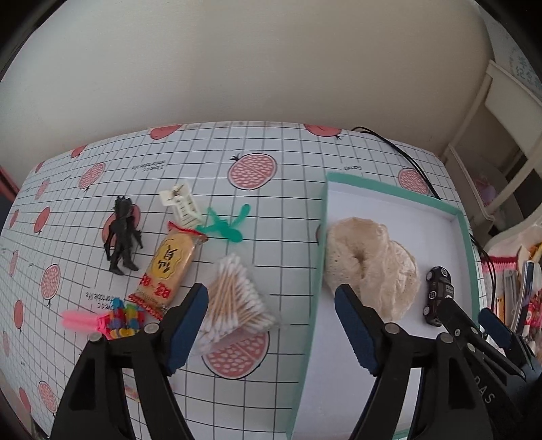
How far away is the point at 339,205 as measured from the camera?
24.8 centimetres

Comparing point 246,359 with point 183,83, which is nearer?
point 246,359

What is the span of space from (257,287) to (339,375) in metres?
0.13

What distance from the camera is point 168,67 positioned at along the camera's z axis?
27.3 cm

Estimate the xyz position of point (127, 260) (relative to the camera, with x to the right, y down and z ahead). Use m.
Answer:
(-0.154, 0.031, 0.188)

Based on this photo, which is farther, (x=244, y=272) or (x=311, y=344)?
(x=244, y=272)

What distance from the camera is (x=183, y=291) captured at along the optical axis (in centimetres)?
18.9

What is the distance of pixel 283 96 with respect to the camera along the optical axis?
34.1cm

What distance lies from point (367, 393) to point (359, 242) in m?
0.16

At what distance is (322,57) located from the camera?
261mm

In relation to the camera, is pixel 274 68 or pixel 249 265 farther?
pixel 274 68

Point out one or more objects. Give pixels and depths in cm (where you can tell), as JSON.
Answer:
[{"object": "pink colourful toy", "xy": [104, 320]}, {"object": "teal-rimmed white tray", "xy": [463, 233]}, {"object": "cream lace cloth", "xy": [369, 260]}, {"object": "black toy car", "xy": [437, 294], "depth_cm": 16.9}, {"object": "white clip", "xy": [181, 202], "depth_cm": 21.7}, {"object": "yellow snack packet", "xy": [168, 267], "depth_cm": 17.6}]

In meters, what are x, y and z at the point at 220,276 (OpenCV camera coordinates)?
(-0.045, 0.042, 0.188)

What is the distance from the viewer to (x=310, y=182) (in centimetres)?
26.4

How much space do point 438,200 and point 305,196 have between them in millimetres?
211

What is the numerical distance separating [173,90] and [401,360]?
1.619 ft

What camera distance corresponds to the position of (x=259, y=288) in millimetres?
199

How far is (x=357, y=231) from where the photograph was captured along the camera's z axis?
18.8cm
